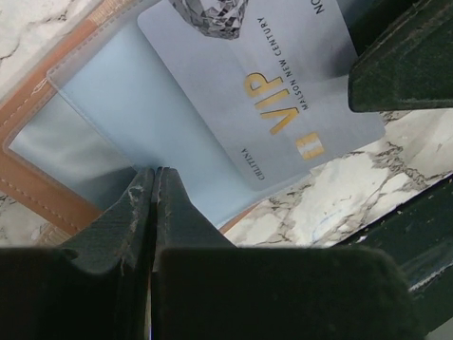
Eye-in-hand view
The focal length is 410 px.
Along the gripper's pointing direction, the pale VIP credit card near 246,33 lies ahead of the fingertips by 1.0 inches.
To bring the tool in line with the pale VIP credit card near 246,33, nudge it right.
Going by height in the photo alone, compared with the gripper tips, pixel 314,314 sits lower.
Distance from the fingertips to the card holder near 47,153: 1.6 inches.
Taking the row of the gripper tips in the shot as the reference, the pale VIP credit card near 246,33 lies above it.
